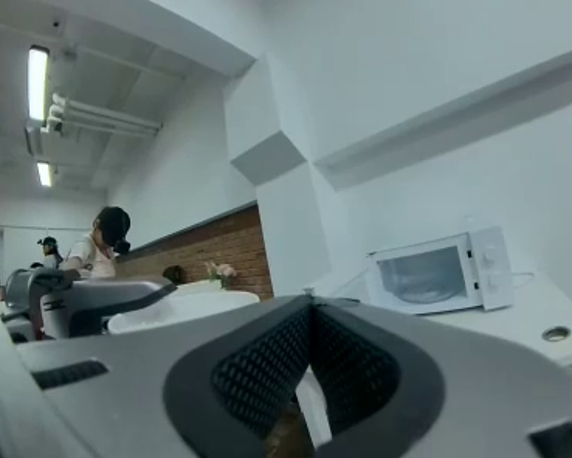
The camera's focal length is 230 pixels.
distance from camera to the point at column 192, row 56: 99 cm
distance from camera to the point at column 117, row 78: 192 cm
distance from camera to the point at column 408, row 146: 91 cm
distance from camera to the point at column 104, row 56: 156 cm
distance from camera to the point at column 258, row 287: 167 cm
distance from camera to the point at column 287, row 112: 102 cm
measured depth of the point at column 468, row 0: 49 cm
